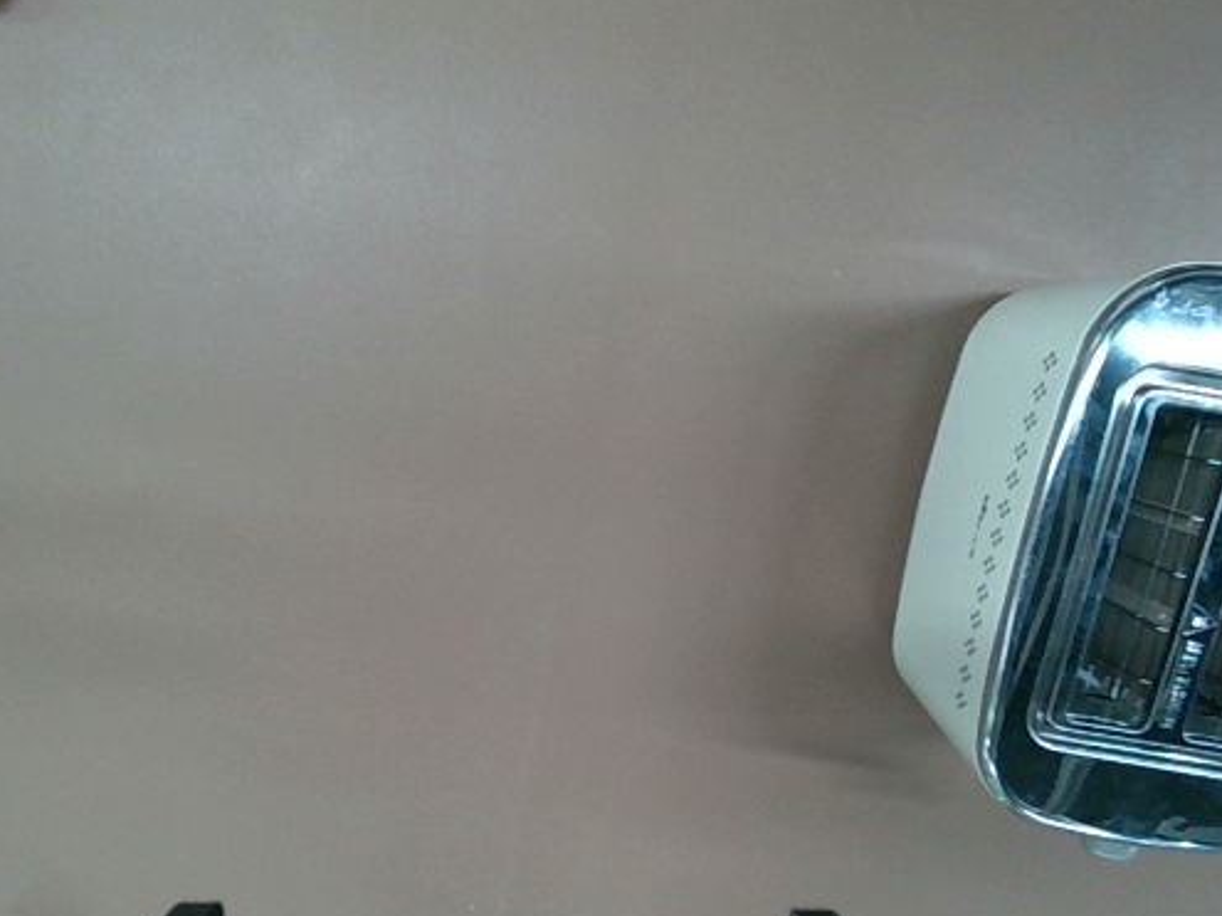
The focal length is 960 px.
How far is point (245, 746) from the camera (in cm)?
64.0
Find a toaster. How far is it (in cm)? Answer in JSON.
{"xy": [1124, 633], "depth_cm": 42.5}
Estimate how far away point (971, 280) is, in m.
0.544
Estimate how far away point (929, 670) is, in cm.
50.9
